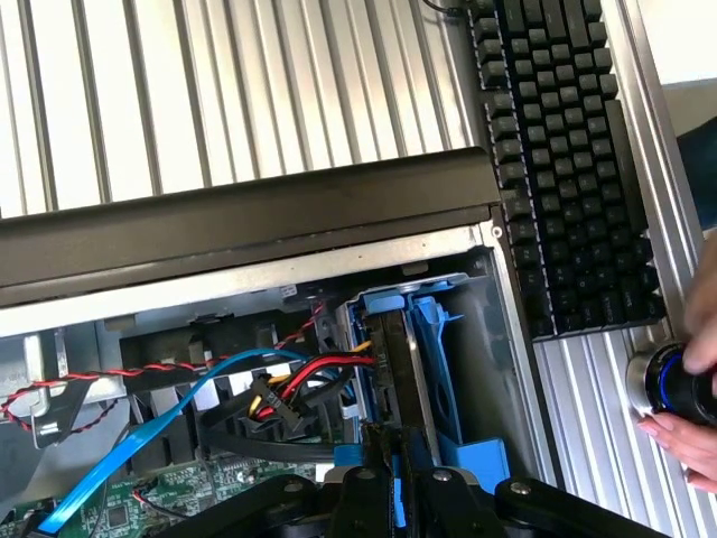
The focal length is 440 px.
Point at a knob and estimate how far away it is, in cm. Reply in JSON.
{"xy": [661, 381], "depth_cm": 34.7}
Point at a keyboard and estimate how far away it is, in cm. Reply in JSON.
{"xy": [565, 158], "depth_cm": 35.4}
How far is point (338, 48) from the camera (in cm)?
38.1
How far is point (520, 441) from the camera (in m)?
0.203
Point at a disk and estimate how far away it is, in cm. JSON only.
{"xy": [393, 358], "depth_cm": 19.9}
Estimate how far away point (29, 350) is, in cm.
17.1
